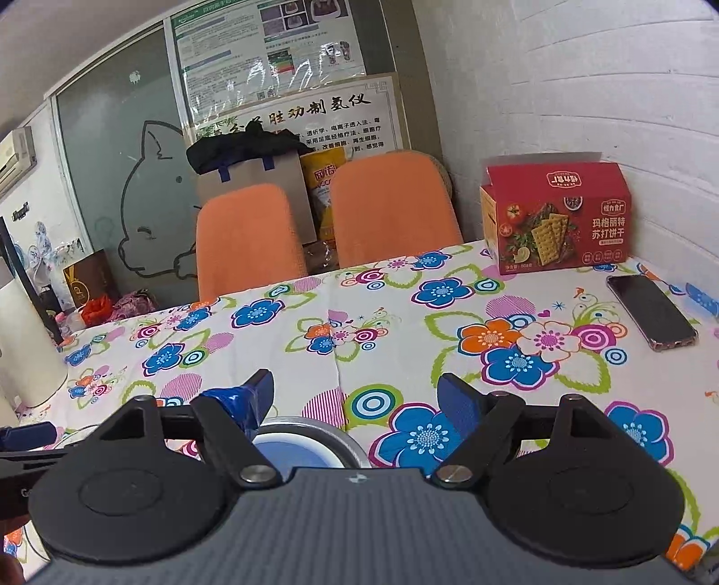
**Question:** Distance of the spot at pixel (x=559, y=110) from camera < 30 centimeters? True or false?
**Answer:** false

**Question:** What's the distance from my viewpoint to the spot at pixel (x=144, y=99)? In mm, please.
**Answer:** 1153 millimeters

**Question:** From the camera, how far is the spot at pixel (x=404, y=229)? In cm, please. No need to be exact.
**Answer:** 99 centimeters

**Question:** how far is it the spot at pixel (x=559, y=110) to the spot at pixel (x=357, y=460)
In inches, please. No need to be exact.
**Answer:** 27 inches

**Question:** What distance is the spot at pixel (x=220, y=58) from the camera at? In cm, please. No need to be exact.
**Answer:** 110 centimeters

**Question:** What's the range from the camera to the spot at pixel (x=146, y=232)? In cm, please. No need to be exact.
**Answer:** 146 centimeters

